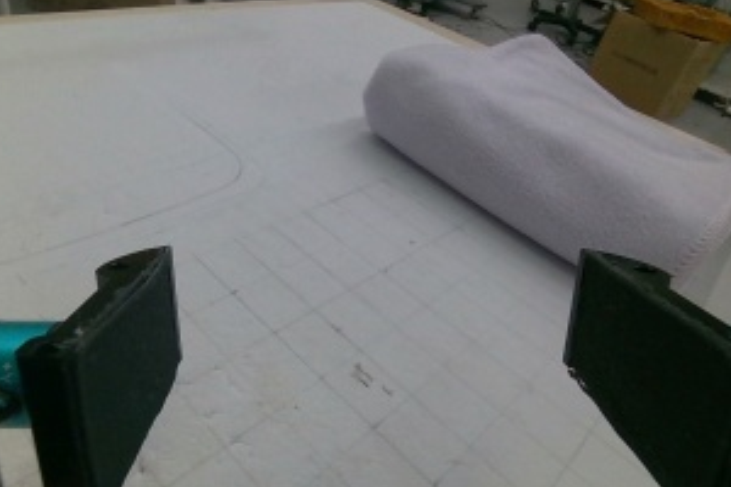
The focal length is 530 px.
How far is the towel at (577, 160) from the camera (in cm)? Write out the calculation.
Real size ≈ 17.6 cm
Edge pixels: (385, 58), (724, 239)
Size in the image = √((724 - 385)² + (239 - 58)²) = 384 px
Depth = focal length × real size / size in the image = 530 × 17.6 / 384 = 24.3 cm
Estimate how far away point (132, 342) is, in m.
0.078
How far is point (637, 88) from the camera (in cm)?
244.8
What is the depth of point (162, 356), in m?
0.088
